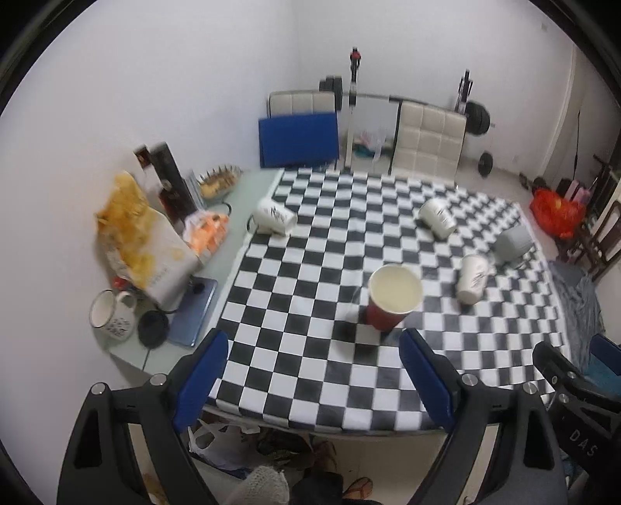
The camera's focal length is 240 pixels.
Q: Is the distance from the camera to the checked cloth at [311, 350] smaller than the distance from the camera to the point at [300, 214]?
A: Yes
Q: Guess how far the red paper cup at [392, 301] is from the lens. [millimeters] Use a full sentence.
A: The estimated depth of the red paper cup at [392, 301] from the camera is 341 millimeters.
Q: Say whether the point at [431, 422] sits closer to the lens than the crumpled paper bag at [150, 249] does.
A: Yes
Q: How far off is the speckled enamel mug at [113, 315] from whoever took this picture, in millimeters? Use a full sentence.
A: Seen from the camera, the speckled enamel mug at [113, 315] lies at a depth of 360 millimeters.
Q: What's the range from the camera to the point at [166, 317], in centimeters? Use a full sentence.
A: Seen from the camera, the point at [166, 317] lies at a depth of 43.6 centimeters.
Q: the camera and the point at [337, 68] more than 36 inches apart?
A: Yes
